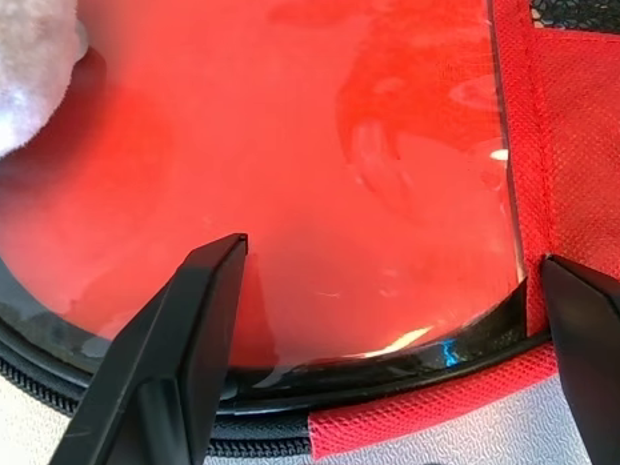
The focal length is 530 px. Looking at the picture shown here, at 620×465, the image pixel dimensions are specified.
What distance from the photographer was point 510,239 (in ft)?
0.457

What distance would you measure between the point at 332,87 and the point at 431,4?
0.048 metres

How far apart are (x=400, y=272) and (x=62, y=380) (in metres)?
0.090

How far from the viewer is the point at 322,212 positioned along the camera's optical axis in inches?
5.89

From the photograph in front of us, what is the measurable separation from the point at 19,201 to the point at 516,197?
0.451 ft

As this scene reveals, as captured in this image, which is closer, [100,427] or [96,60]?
[100,427]

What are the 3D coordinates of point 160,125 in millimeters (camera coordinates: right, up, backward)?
(-43, 31, -157)

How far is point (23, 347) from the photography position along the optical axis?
136 mm

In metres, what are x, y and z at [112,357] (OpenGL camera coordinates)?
(-0.030, -0.019, -0.084)

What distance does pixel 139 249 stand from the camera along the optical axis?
0.145 m

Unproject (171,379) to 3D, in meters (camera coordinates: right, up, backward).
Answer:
(-0.020, -0.022, -0.080)

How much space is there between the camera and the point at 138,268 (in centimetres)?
14.3

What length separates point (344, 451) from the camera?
12.8 centimetres

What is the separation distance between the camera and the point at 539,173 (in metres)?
0.142

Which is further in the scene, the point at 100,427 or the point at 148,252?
the point at 148,252

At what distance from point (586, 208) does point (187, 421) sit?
0.114 metres

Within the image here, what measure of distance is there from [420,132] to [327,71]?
3.4 cm

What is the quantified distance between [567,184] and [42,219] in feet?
0.474

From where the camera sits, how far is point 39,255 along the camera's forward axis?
5.76 inches

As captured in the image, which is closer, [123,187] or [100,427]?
[100,427]

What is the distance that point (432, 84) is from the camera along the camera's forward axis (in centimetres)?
16.1
